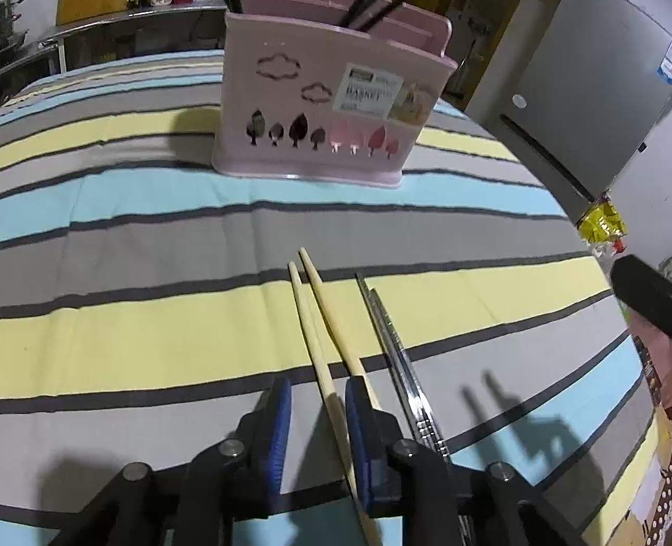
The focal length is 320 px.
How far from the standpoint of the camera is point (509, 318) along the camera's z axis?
0.195 metres

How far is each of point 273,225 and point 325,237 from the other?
31 millimetres

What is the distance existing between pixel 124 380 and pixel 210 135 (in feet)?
0.646

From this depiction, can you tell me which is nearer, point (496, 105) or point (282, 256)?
point (282, 256)

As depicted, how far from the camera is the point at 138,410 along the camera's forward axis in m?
0.103

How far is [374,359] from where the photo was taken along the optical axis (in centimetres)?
15.0

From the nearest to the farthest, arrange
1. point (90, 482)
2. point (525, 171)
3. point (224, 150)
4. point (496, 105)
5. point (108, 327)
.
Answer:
point (90, 482)
point (108, 327)
point (224, 150)
point (525, 171)
point (496, 105)

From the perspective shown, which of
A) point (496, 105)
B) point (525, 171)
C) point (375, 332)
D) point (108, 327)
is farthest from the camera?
point (496, 105)

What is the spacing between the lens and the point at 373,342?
15.5 cm

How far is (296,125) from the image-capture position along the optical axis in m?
0.189

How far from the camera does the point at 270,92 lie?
16.6 cm

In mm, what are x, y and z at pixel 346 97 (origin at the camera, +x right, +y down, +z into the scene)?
(8, -109, 178)

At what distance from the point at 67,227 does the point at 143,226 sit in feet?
0.174

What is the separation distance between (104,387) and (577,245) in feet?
1.406

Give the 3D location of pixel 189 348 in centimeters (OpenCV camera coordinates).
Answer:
(-6.4, 3.2, 12.6)

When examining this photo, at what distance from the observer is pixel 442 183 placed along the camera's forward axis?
0.269 meters

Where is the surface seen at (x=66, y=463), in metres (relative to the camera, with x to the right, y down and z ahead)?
(-0.108, 0.074, 0.076)

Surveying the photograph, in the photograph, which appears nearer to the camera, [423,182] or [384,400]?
[384,400]

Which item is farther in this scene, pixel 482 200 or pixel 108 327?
pixel 482 200

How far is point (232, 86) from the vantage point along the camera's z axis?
15.7cm

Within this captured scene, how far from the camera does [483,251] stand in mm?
227

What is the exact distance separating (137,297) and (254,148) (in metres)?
0.120

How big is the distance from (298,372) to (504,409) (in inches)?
4.67
